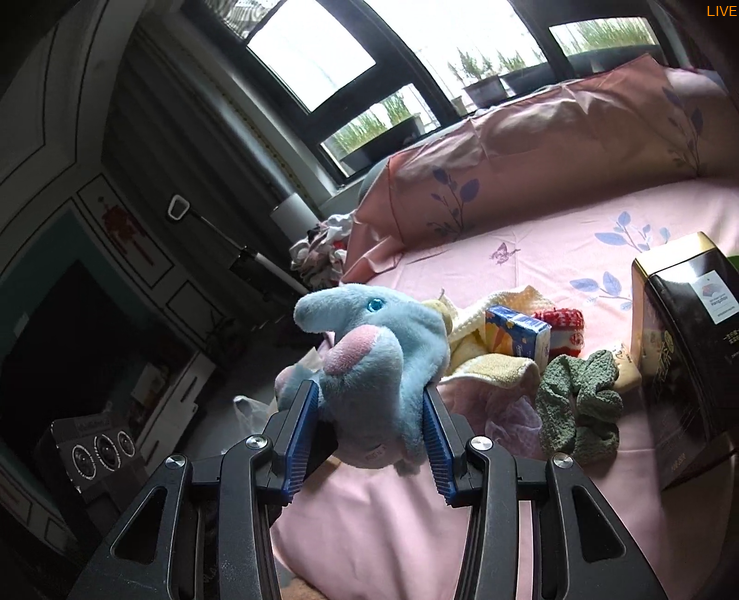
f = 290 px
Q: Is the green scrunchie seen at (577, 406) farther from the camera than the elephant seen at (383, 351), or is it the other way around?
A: green scrunchie
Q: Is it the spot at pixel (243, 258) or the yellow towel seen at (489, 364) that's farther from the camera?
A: spot at pixel (243, 258)
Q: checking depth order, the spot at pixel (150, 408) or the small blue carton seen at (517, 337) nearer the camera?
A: small blue carton seen at (517, 337)
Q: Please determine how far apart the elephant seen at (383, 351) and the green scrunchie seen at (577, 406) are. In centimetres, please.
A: 19.1
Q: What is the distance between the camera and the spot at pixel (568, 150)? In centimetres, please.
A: 36.3
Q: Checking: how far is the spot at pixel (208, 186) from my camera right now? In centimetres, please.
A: 131.4
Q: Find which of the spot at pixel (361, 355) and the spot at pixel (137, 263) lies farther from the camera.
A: spot at pixel (137, 263)
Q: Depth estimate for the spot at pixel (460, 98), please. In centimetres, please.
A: 94.0
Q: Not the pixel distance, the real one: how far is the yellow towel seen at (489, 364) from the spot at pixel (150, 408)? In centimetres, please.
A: 225.5
